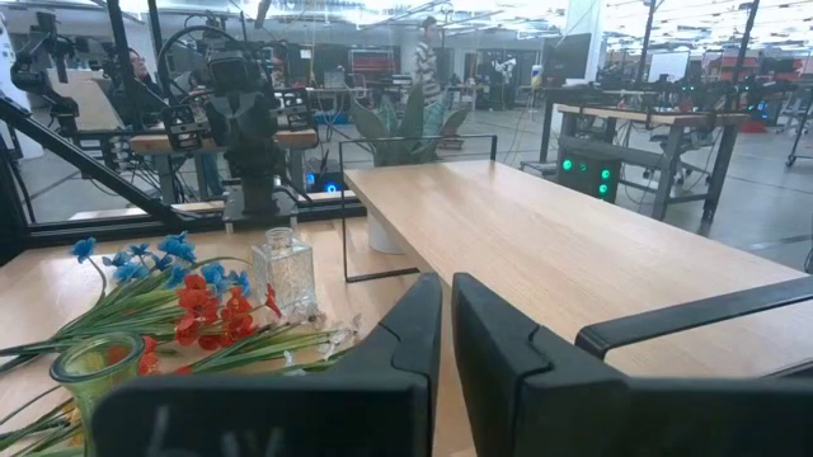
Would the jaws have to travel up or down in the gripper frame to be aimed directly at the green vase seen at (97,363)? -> Shift down.
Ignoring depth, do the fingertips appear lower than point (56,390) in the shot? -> No.
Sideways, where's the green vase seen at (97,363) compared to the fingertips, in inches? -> It comes to 6.3 in to the left.
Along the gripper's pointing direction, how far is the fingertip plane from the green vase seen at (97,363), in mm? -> About 62 mm.
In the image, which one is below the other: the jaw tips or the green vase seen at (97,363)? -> The green vase seen at (97,363) appears below the jaw tips in the image.
